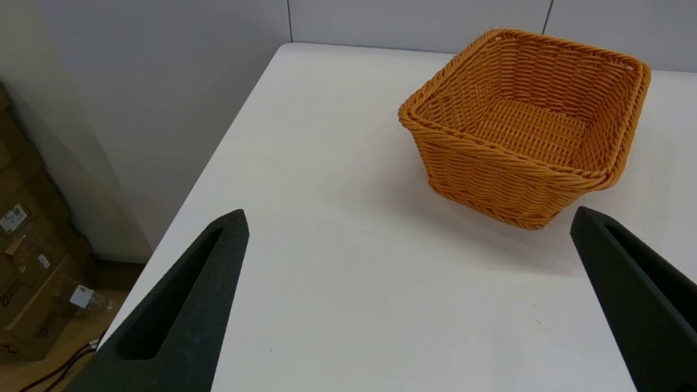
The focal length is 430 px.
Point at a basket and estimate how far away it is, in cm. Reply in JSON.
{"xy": [519, 119], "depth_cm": 53.8}
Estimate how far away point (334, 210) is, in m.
0.417
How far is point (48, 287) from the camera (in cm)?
102.4
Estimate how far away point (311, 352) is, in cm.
31.0
